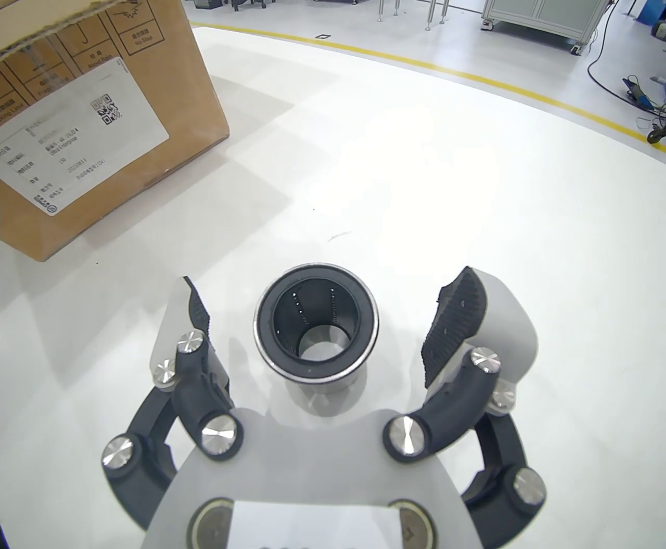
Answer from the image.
(1) Quick one: depth of the white table at (x=416, y=156) (centimetres)? Digits only.
Solution: 24.7
(2) Which has the lower depth value, the spot at (x=389, y=141) or the black cylindrical bearing at (x=316, y=332)?
Solution: black cylindrical bearing at (x=316, y=332)
(3) Between the spot at (x=294, y=46) and the spot at (x=50, y=190), which is further from where the shot was taken?
Solution: spot at (x=294, y=46)
(4) Which has the larger distance to the camera, the spot at (x=563, y=250) or the spot at (x=140, y=158)?
Solution: spot at (x=140, y=158)
